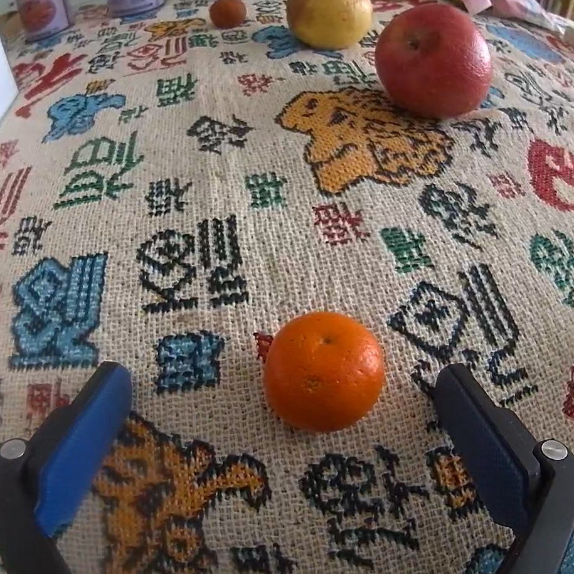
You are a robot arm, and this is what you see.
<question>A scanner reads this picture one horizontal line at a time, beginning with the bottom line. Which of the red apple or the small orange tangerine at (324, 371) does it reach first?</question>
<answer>the small orange tangerine</answer>
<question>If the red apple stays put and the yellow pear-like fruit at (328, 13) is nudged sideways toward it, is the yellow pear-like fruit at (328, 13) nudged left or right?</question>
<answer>right</answer>
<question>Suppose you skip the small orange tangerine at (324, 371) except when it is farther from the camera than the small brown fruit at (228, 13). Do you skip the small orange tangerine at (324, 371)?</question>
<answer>yes</answer>
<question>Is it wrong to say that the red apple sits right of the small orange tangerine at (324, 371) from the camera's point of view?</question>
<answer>no</answer>
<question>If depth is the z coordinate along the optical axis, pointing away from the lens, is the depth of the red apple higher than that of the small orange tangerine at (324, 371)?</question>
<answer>yes</answer>
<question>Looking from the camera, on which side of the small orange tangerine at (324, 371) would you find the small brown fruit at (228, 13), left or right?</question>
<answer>left</answer>
